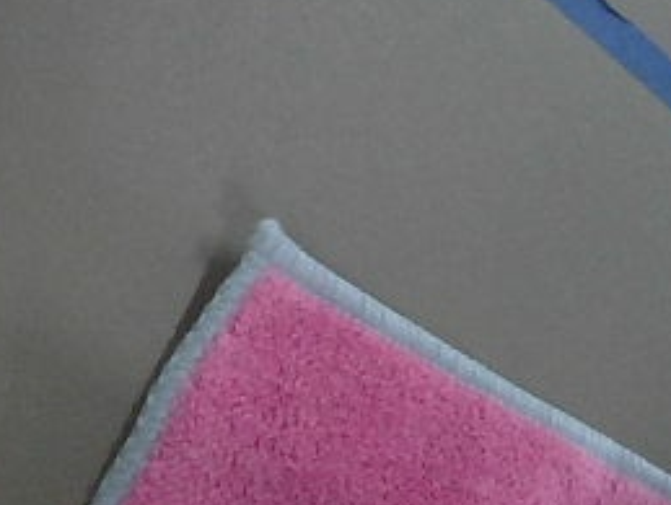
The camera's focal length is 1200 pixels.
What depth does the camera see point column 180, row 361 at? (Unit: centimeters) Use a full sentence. Point column 180, row 361 lies at roughly 22.3 centimeters from the camera.
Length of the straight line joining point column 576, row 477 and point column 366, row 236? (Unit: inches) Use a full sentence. The segment joining point column 576, row 477 and point column 366, row 236 has a length of 3.0 inches.
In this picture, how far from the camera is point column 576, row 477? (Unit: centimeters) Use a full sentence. The range from the camera to point column 576, row 477 is 27.6 centimeters.
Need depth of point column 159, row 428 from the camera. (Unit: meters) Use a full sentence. The estimated depth of point column 159, row 428 from the camera is 0.221 meters.
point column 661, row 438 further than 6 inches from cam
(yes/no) Yes
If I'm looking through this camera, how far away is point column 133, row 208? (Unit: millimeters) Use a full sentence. The camera is separated from point column 133, row 208 by 218 millimeters.
